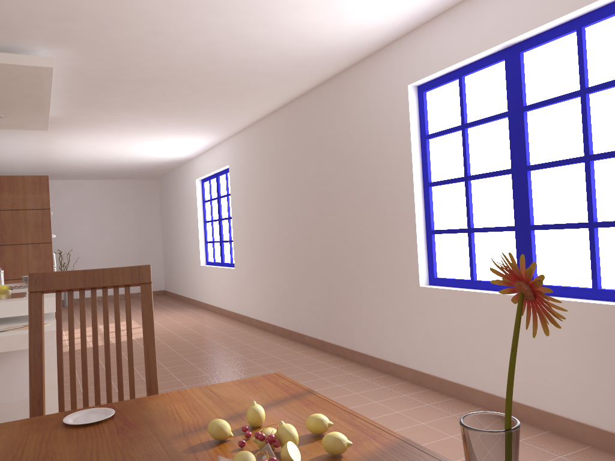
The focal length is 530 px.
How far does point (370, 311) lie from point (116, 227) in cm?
816

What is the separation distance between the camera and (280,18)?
3374 millimetres

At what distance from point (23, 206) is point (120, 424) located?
5.86 m

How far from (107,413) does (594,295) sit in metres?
2.40

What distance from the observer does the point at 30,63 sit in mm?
3567

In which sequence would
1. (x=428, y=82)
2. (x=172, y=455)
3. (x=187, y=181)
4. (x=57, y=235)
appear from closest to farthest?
(x=172, y=455)
(x=428, y=82)
(x=187, y=181)
(x=57, y=235)

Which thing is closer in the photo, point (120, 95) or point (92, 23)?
point (92, 23)

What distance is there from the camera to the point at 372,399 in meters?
3.55

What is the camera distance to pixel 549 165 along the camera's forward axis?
2.88 meters

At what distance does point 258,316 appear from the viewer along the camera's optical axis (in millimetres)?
6611

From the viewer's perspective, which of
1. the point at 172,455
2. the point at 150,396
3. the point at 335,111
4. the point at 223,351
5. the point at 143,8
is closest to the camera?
the point at 172,455

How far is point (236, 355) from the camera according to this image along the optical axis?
5.11 meters

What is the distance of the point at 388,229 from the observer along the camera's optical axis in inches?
161

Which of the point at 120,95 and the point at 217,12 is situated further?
the point at 120,95

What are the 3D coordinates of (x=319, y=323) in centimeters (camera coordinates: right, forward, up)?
(11, 517, -91)

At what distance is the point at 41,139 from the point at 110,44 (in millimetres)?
3597

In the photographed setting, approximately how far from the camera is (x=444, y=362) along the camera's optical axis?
3579 mm

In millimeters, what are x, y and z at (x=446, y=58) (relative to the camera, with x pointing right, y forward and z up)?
(894, 3423, 1106)

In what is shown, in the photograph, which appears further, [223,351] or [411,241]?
[223,351]

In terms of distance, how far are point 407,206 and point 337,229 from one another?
1.03 meters

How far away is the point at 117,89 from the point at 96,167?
4929 millimetres

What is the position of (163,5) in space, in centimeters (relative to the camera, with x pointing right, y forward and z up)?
(-83, 309, 131)

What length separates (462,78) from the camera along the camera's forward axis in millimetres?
3435
